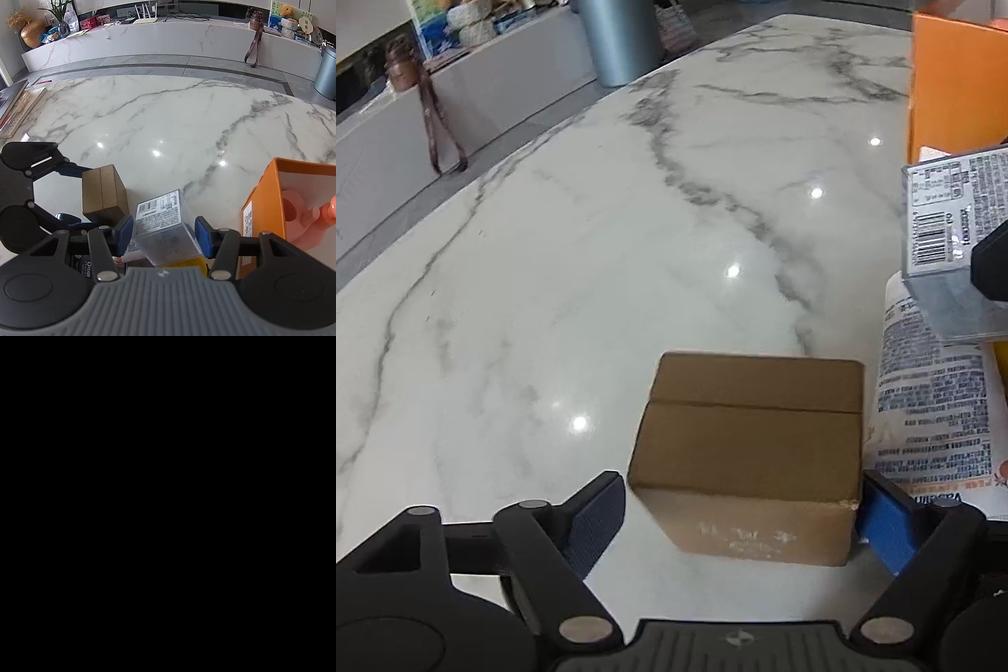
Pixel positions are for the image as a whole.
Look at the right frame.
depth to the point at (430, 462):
9 inches
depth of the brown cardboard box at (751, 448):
5 inches
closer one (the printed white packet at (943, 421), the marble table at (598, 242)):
the printed white packet
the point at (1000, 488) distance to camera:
5 inches
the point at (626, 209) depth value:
12 inches
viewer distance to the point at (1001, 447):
5 inches
